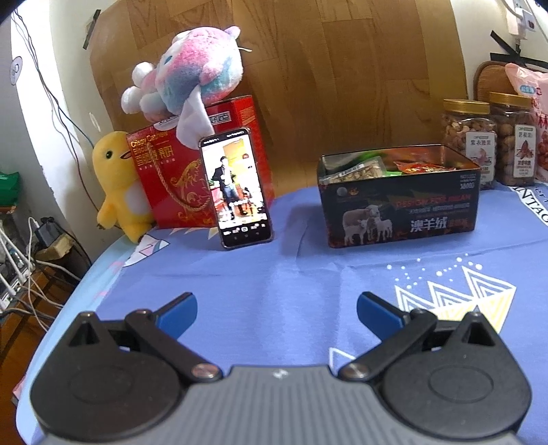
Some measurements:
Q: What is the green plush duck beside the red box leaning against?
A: The plush duck beside the red box is yellow, not green, and it seems to be resting against that box.
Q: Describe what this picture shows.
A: Two black gripper fingers reach over a table with a blue and white patterned cloth, where a phone leans against a red box topped with a pastel plush toy, near a yellow plush duck, a dark open box of packets and two jars with dark lids.
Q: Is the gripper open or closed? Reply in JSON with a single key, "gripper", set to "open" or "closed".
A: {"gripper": "open"}
Q: Between pixel (339, 321) and the wood-grain panel at pixel (343, 75), which is at greater depth?
A: wood-grain panel at pixel (343, 75)
